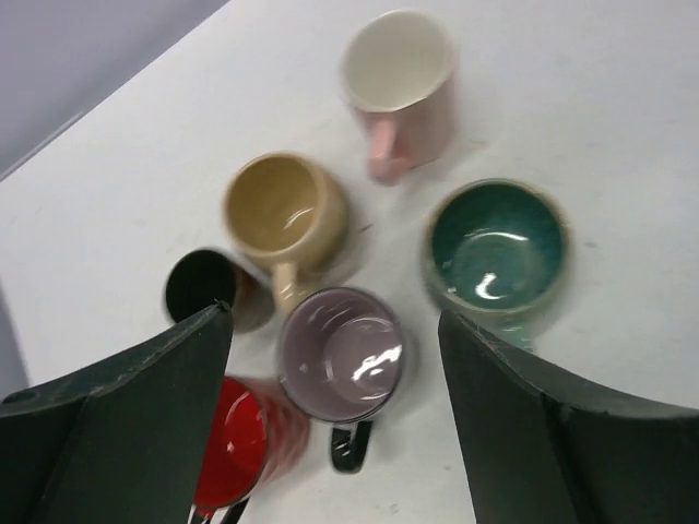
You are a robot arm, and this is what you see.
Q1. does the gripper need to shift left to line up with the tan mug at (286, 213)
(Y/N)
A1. Y

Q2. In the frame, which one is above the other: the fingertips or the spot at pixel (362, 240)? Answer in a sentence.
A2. The spot at pixel (362, 240) appears above the fingertips in the frame.

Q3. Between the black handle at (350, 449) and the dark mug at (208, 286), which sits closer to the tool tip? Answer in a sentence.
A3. The black handle, it's closer.

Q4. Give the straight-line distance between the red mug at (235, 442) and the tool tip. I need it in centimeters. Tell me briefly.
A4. Approximately 27 cm.

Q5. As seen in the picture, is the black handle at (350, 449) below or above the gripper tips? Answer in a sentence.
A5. The black handle at (350, 449) appears below the gripper tips in the picture.

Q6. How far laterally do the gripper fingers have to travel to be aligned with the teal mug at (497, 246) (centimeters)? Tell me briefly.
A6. 12 cm to the right, approximately.

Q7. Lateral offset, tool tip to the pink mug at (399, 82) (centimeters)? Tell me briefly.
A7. 4 cm to the right, approximately.

